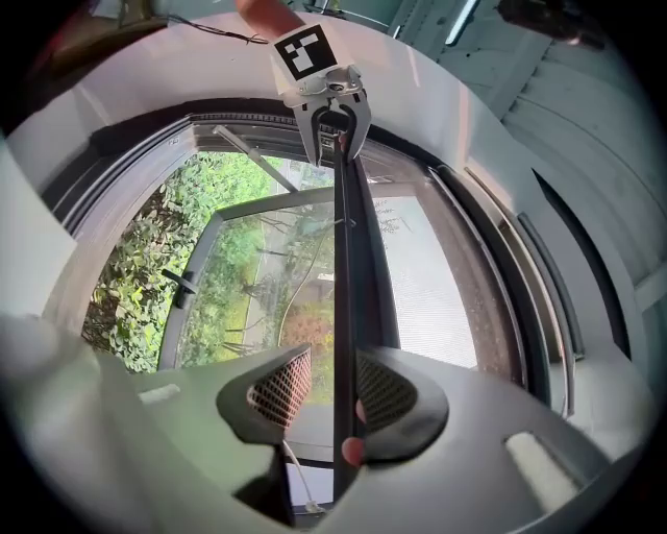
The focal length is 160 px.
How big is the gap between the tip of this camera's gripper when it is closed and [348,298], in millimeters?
37

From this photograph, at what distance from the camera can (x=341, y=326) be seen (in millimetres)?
111

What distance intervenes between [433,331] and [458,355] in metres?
0.074

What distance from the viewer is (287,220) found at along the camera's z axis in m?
0.494

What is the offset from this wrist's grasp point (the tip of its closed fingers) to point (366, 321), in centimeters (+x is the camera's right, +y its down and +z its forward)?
(3.4, -1.2, 0.8)

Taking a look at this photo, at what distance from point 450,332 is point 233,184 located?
112.0 centimetres

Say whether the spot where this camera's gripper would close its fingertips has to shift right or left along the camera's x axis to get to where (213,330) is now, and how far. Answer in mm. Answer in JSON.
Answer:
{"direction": "left", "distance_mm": 307}

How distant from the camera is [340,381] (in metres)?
0.096

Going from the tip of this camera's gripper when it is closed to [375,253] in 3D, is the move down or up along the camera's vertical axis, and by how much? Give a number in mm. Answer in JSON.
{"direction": "up", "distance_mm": 65}

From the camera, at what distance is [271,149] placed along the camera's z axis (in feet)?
1.265

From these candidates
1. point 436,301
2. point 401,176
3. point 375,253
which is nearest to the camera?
point 375,253

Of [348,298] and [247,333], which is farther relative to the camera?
[247,333]

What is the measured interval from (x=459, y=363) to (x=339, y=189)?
14.77 inches

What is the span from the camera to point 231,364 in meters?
0.064

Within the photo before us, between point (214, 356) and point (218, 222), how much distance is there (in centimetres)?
48.2

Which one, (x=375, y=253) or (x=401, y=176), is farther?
(x=401, y=176)

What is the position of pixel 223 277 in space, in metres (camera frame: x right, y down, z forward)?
(-0.325, 0.032, 0.430)

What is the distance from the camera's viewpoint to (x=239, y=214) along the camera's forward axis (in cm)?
54.7

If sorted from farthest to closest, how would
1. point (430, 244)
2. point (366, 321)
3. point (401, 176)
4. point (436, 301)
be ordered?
point (401, 176) > point (430, 244) > point (436, 301) > point (366, 321)

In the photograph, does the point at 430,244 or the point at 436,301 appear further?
the point at 430,244

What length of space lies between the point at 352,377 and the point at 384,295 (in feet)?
0.211

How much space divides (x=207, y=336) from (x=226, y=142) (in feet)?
1.808

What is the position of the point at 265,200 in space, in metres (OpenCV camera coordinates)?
(-0.232, -0.235, 0.518)

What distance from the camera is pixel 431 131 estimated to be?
1.077 feet

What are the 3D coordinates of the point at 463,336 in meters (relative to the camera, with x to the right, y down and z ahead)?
(0.274, 0.143, 0.259)

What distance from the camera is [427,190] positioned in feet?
1.388

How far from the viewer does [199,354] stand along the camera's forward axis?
0.322 metres
